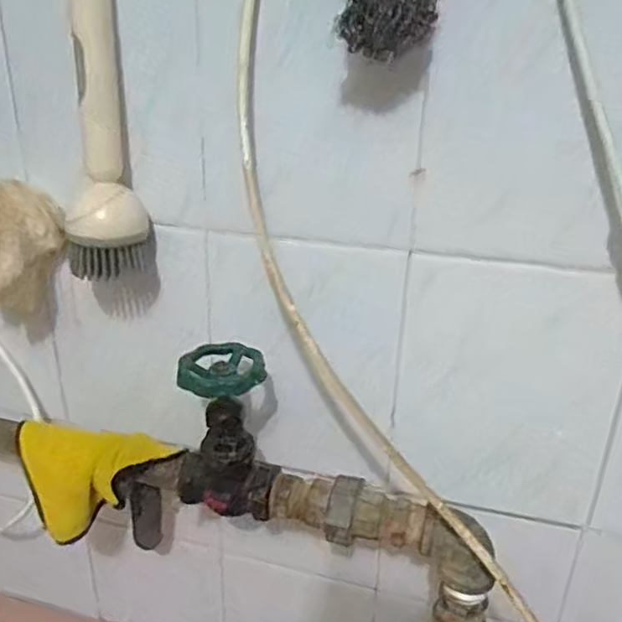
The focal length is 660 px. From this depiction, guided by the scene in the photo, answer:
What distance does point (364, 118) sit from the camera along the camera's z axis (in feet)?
1.423

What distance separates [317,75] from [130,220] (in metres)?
0.170

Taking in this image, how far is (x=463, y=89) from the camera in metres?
0.414

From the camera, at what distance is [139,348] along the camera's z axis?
0.562 meters

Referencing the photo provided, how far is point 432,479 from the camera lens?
1.718ft

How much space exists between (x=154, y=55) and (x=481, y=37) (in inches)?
8.46

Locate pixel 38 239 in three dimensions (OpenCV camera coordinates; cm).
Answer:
(-21.4, -5.5, 51.2)

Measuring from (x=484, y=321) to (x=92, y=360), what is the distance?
0.339 m

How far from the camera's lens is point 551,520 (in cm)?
50.8

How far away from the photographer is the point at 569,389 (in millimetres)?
470

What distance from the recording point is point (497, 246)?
446mm

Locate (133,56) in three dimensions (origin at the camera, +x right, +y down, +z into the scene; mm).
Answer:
(-123, -174, 459)

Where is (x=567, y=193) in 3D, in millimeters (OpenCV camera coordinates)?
(157, -72, 419)

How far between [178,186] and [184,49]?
0.307 ft

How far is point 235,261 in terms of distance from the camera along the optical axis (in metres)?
0.507

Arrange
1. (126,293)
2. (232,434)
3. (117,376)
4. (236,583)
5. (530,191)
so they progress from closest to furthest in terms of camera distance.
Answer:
1. (530,191)
2. (232,434)
3. (126,293)
4. (117,376)
5. (236,583)

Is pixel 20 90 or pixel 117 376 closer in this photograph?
pixel 20 90

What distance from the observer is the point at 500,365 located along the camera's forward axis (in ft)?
1.563

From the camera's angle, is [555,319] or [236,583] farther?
[236,583]

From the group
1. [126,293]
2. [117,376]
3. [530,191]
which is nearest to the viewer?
[530,191]

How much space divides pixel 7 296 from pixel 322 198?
0.249 meters

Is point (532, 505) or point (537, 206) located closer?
point (537, 206)

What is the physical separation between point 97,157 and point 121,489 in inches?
9.86
